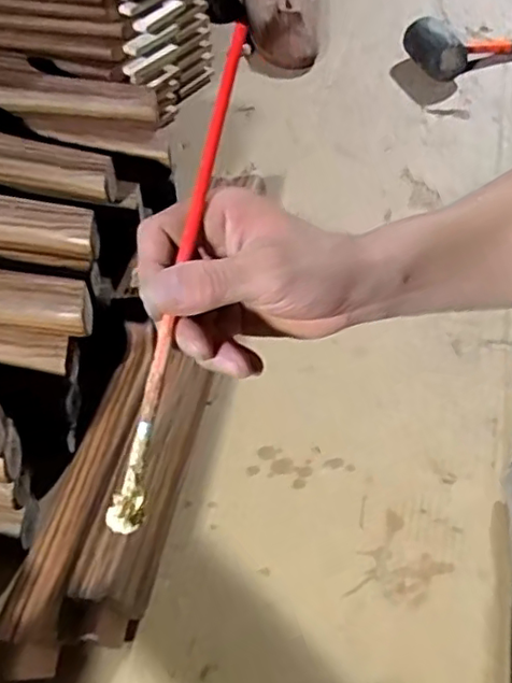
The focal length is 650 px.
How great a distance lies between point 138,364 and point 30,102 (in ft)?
1.190

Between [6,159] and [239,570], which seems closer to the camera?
[239,570]

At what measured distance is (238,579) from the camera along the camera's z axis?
1.854 feet

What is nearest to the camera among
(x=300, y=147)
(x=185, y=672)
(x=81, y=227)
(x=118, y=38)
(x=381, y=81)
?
(x=185, y=672)

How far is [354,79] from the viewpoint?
1.087 m

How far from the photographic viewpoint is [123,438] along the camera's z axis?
573mm

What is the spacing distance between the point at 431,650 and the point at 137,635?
0.758 ft

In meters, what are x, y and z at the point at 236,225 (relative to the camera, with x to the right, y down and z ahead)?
(-0.010, -0.058, 0.323)

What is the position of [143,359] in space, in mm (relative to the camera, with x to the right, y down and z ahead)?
(-105, 16, 627)

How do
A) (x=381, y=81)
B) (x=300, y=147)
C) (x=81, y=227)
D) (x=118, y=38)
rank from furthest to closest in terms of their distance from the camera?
(x=381, y=81), (x=300, y=147), (x=118, y=38), (x=81, y=227)

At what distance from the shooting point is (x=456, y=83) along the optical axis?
1051 mm

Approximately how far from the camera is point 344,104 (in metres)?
1.036

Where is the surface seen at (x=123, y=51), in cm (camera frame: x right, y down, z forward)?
(-17.3, -37.9, 84.1)

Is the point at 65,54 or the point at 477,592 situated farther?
the point at 65,54

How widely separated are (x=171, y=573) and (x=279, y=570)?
90 mm

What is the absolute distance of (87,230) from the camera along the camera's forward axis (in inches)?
23.98

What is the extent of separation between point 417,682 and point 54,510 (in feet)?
1.020

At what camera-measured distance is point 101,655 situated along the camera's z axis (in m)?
0.529

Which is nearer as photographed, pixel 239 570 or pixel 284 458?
pixel 239 570

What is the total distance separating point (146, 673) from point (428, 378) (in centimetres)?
38.1

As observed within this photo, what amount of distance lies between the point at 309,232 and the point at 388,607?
0.357 m

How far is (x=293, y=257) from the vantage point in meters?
0.310

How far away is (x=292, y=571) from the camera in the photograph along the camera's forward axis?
0.568 meters
